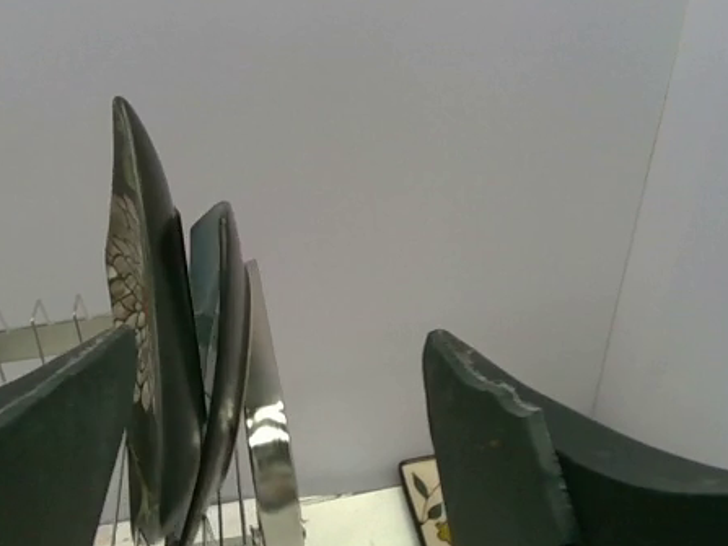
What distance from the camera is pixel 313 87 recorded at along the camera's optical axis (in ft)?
1.720

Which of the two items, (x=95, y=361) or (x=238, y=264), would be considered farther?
(x=238, y=264)

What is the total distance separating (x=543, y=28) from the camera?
54.9 centimetres

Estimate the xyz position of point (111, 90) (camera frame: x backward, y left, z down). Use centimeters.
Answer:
(-48.3, 19.8, -14.3)

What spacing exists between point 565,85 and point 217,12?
0.308 metres

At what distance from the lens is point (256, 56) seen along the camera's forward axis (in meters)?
0.500

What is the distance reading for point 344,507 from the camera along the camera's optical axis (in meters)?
0.750

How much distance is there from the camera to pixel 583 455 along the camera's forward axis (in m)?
0.078

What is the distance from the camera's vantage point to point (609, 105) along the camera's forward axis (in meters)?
0.597

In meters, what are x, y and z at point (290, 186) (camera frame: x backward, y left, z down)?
(-0.561, 0.065, -0.076)

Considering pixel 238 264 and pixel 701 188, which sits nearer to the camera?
pixel 238 264

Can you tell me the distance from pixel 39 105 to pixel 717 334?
603 millimetres

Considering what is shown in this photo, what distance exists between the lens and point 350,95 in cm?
53.6

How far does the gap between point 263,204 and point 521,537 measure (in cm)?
50.0

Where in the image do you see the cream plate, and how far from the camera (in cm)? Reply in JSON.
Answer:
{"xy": [434, 527], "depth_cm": 71.0}

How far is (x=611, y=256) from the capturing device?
68.9 cm

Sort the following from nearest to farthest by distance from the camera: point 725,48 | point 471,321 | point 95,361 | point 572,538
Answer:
1. point 572,538
2. point 95,361
3. point 725,48
4. point 471,321

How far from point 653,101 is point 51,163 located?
0.533 m
